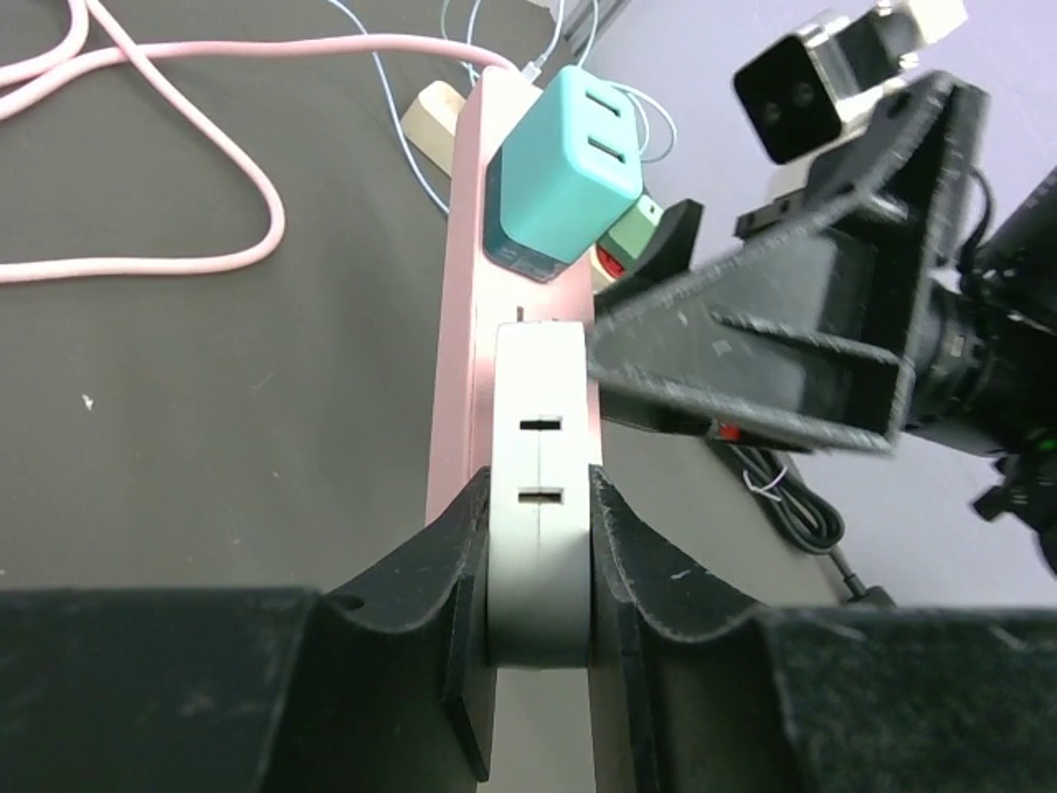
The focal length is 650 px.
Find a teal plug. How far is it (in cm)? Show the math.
Position in the image: (564, 177)
Edge pixels: (497, 263), (627, 98)
Span in the image = √((627 - 497)² + (263 - 98)²) = 210 px
Actual span ≈ 5.8 cm
Distance from the camera = focal length × actual span / span in the image = 650 × 5.8 / 210 = 18.0 cm
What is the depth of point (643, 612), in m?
0.069
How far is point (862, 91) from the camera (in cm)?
22.5
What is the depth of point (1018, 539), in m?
0.528
